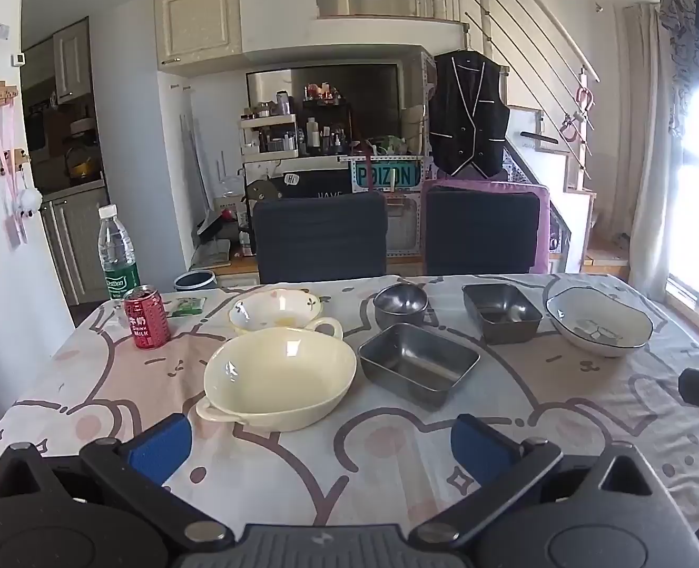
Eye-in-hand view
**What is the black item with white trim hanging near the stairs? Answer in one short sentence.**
It is a black vest.

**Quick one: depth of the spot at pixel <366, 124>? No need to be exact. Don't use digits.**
eight feet

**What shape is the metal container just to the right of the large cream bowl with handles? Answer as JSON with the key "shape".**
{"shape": "rectangular"}

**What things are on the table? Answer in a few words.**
Bottle, red can, green packet, bowls, metal containers

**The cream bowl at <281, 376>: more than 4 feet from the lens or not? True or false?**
false

